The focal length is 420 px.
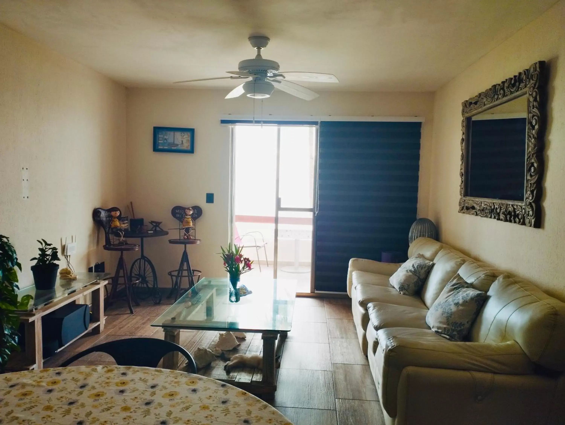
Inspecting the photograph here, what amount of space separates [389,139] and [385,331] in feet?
9.97

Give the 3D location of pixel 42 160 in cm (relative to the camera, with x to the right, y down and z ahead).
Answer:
(-199, -43, 349)

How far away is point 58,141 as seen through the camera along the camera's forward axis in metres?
3.69

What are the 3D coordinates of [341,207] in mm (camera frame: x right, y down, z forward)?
(697, -63, 4945)

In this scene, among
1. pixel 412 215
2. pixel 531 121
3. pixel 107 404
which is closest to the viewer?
pixel 107 404

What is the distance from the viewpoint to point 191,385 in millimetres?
1377

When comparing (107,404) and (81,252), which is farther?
(81,252)

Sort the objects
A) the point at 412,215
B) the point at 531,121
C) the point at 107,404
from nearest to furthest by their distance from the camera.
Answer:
1. the point at 107,404
2. the point at 531,121
3. the point at 412,215

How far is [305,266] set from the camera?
6.71m

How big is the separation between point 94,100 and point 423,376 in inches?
157

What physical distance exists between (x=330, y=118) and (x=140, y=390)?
4031 mm

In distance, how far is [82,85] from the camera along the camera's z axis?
406 centimetres

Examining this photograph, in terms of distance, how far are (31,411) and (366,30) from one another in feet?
9.17

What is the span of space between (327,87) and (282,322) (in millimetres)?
2849

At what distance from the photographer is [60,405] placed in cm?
125

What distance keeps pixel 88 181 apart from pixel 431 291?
340cm

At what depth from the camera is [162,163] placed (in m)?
5.05

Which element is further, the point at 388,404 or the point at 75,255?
the point at 75,255

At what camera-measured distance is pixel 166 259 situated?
5141 mm

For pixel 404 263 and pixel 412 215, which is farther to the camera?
pixel 412 215

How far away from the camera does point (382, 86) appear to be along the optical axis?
4605 mm

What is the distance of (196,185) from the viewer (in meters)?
5.05

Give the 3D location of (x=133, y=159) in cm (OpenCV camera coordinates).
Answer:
(-180, -64, 507)
